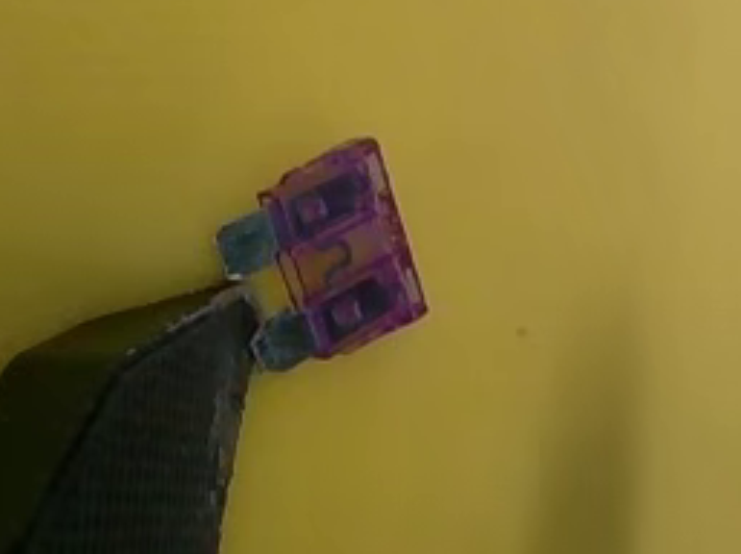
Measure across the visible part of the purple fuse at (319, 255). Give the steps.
Physical size: about 1.7 cm
Edge pixels: (289, 171), (353, 351)
Size in the image = sqrt((353 - 289)^2 + (351 - 171)^2) = 191 px
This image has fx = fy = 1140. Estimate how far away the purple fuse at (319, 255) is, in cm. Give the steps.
Depth = focal length * physical size / size in the image = 1140 * 1.7 / 191 = 10.1 cm
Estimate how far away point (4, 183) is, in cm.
8.2
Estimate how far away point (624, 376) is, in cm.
16.0
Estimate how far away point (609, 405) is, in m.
0.154
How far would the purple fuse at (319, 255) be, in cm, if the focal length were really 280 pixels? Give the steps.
Depth = focal length * physical size / size in the image = 280 * 1.7 / 191 = 2.5 cm
